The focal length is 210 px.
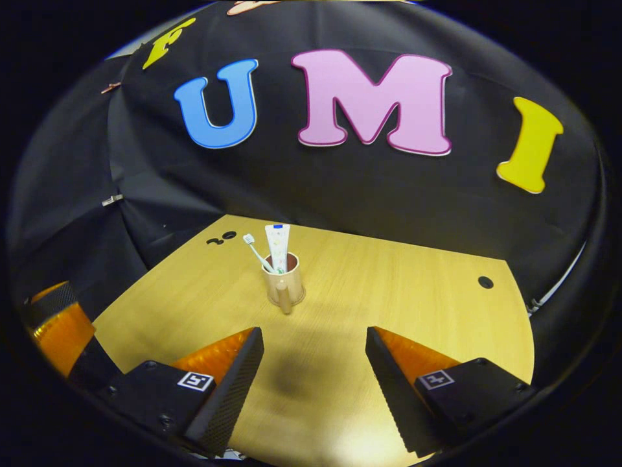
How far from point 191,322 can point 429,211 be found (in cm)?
69.3

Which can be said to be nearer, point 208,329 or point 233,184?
point 208,329

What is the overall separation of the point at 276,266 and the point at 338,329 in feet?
0.634

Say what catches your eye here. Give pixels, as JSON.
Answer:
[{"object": "thin ring", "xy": [300, 299]}]

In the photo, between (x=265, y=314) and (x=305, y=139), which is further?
(x=305, y=139)

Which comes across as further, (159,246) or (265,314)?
(159,246)

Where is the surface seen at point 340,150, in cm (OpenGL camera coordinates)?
(7.3, 23.4, -47.7)

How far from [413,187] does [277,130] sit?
1.284ft

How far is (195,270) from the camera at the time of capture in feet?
1.807

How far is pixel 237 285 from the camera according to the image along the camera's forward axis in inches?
19.61

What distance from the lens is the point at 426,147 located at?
1.294 ft

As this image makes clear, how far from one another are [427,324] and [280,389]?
33.2 centimetres

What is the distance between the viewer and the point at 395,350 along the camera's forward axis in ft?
0.332

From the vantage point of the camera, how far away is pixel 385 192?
0.527m

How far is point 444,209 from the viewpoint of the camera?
49.1 centimetres

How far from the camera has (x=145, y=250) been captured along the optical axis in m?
0.755

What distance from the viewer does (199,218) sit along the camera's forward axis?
0.815 m

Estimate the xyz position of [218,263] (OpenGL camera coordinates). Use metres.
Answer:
(-0.282, -0.102, -0.580)
